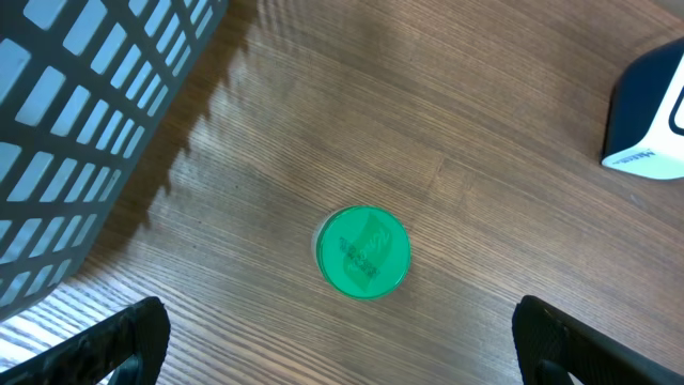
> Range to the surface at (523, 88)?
about 36.3 cm
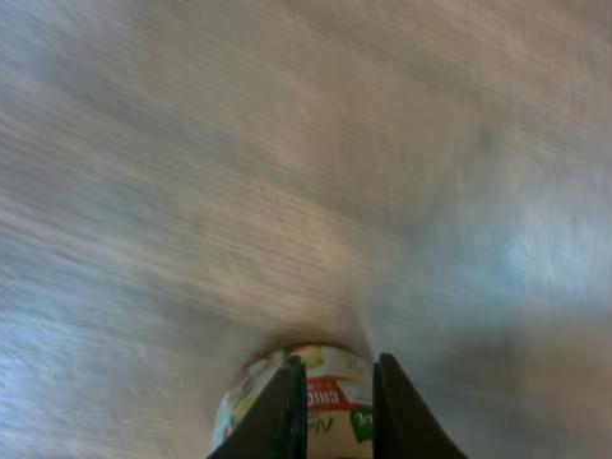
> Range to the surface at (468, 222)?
about 15.6 cm
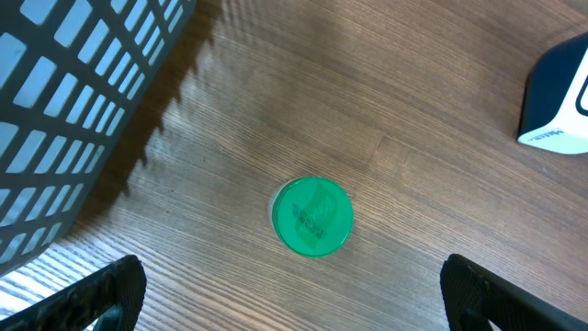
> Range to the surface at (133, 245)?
about 29.9 cm
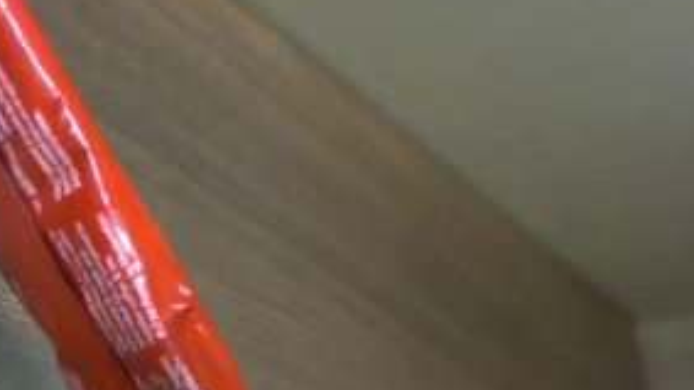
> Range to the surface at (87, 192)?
about 9.5 cm
